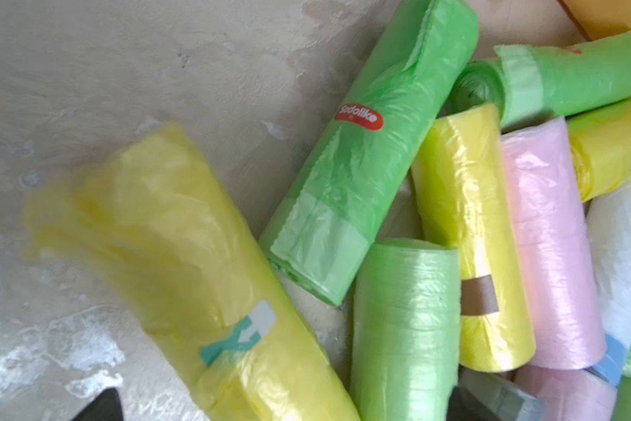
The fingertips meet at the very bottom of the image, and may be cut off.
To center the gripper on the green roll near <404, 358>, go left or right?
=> Hmm, right.
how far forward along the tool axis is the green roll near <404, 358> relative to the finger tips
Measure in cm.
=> 4.9cm or so.
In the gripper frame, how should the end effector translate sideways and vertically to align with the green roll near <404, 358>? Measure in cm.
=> The gripper should go 5.2cm to the right and 4.3cm down.
